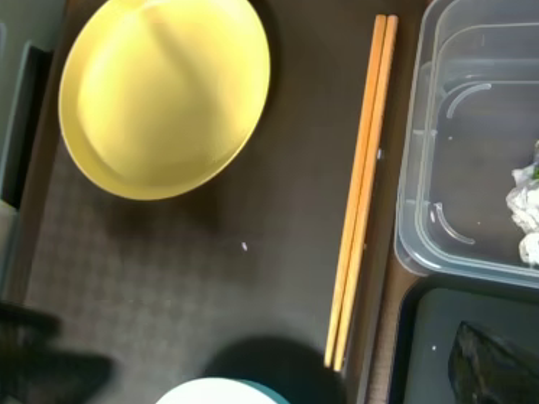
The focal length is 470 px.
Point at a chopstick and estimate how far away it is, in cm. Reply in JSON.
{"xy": [385, 25], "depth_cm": 32.1}
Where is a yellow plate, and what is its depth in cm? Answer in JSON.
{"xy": [164, 88], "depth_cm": 38.4}
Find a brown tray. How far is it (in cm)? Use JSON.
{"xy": [140, 269], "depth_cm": 36.8}
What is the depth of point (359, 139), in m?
0.317
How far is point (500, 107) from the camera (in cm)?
28.8
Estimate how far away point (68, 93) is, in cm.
40.0
